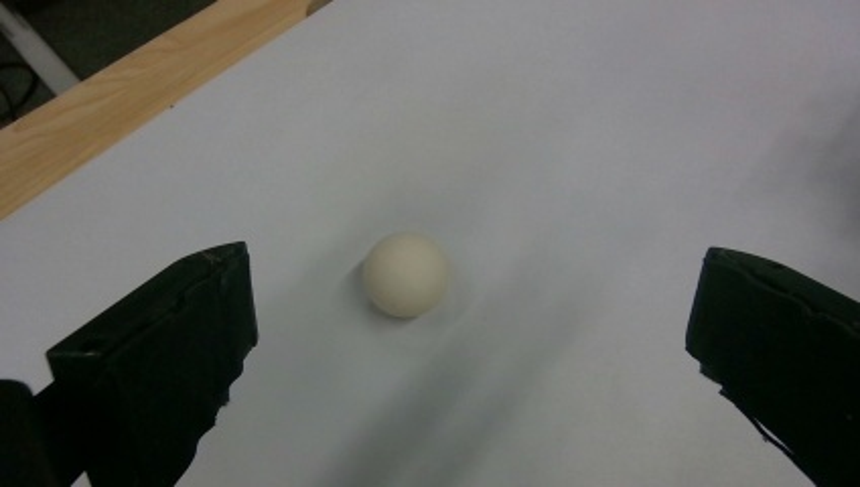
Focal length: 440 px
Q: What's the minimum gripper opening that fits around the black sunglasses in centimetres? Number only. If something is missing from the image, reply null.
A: null
